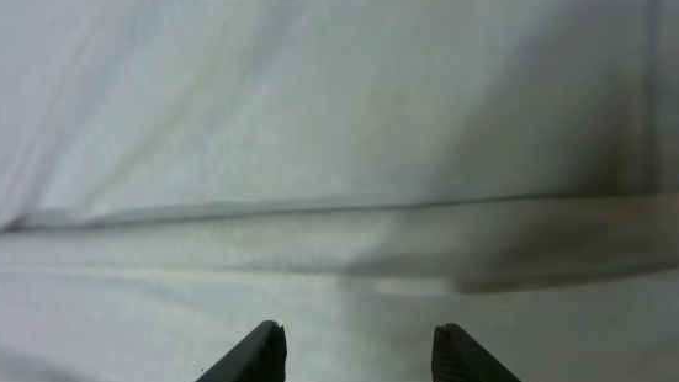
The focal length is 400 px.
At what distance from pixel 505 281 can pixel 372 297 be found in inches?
1.76

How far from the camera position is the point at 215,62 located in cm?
14.3

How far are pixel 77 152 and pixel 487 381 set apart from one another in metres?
0.191

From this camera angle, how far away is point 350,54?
0.403ft

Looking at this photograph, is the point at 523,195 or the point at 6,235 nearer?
the point at 523,195

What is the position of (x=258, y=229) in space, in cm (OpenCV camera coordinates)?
(-3.0, 1.5, 15.2)

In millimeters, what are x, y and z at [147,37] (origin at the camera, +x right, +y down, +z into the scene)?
(-72, -57, 153)

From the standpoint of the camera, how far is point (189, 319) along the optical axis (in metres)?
0.178

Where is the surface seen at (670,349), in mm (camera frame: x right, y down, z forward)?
(92, 44, 105)

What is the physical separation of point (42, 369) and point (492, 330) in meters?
0.255

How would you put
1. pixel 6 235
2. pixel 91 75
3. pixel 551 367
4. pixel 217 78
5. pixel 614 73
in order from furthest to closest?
1. pixel 6 235
2. pixel 91 75
3. pixel 217 78
4. pixel 551 367
5. pixel 614 73

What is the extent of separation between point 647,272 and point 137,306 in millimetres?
201

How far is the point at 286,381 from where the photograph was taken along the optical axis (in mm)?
163

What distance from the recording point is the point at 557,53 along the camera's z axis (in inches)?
3.97

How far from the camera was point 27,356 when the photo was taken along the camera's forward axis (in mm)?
240

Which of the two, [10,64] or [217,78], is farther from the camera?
[10,64]

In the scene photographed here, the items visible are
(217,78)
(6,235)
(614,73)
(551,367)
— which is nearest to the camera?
(614,73)

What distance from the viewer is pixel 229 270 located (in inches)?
6.38

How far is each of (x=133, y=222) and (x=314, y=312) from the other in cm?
9.1

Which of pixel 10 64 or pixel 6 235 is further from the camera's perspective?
pixel 6 235

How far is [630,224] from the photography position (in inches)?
4.03

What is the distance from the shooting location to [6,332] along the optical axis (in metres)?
0.243

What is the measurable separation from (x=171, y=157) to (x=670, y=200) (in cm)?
16.5
